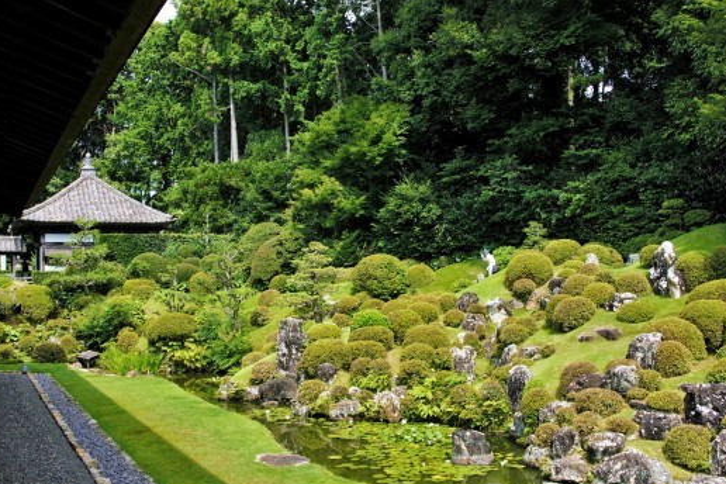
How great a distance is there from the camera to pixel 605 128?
24.4 m

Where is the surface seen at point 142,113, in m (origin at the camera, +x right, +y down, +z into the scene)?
(-13.35, -7.80, 44.28)

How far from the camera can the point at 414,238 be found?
2688 centimetres

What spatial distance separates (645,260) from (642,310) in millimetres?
3034

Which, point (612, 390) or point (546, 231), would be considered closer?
point (612, 390)

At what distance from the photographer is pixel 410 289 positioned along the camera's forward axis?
21.9 metres

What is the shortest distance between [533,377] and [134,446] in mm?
7416

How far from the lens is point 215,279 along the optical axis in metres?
26.4

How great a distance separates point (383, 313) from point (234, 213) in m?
20.1

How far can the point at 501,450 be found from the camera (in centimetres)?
1213

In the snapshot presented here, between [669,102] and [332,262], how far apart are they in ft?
45.3

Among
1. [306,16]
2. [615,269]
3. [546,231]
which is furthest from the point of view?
[306,16]

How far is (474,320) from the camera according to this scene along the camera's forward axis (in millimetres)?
17627

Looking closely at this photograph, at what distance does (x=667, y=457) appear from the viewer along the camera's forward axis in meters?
10.5

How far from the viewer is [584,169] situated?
24.3 metres

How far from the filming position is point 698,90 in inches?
813

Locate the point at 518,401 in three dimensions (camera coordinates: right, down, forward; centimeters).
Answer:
(294, 302, 1369)

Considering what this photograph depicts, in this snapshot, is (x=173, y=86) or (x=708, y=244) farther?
(x=173, y=86)

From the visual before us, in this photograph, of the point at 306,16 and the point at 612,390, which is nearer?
the point at 612,390

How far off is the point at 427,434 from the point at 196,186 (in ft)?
91.4

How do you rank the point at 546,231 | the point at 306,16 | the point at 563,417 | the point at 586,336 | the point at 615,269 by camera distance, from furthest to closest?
the point at 306,16, the point at 546,231, the point at 615,269, the point at 586,336, the point at 563,417

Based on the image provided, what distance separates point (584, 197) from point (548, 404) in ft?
36.0

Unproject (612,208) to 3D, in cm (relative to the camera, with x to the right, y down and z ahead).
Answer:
(749, -99, 2172)
